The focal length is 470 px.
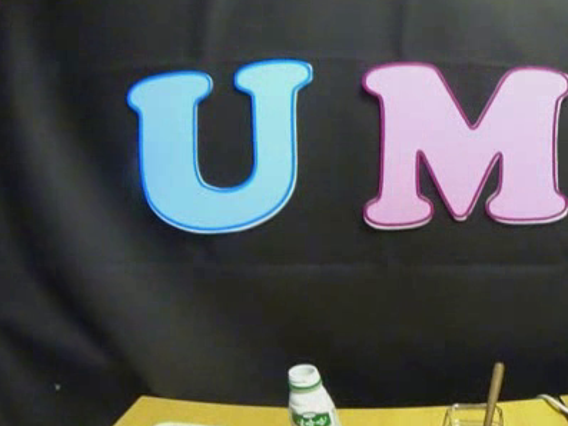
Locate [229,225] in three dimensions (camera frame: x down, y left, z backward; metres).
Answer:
(0.023, 0.100, -0.832)

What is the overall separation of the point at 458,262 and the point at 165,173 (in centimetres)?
56.8

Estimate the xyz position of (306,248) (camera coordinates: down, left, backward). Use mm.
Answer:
(69, -40, -810)

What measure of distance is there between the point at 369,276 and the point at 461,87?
405mm

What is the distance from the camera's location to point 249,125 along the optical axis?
2.643 ft

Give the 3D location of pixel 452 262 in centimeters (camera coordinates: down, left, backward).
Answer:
(9.7, -29.0, -74.8)

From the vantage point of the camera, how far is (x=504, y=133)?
0.701 metres

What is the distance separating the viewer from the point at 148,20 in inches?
32.79

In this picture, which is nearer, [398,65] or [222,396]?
[398,65]

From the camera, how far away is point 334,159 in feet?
2.553

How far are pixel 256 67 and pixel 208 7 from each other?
0.189 m

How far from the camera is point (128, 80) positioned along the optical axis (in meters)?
0.850

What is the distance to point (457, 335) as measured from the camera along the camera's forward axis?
75.8cm

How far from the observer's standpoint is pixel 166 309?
0.873 meters

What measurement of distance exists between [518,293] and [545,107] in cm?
38.7

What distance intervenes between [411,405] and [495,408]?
341mm

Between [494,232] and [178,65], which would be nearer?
[494,232]

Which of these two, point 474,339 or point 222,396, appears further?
point 222,396

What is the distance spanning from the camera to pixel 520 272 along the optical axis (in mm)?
718

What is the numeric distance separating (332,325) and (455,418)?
321 mm

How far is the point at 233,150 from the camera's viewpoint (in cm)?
81.7
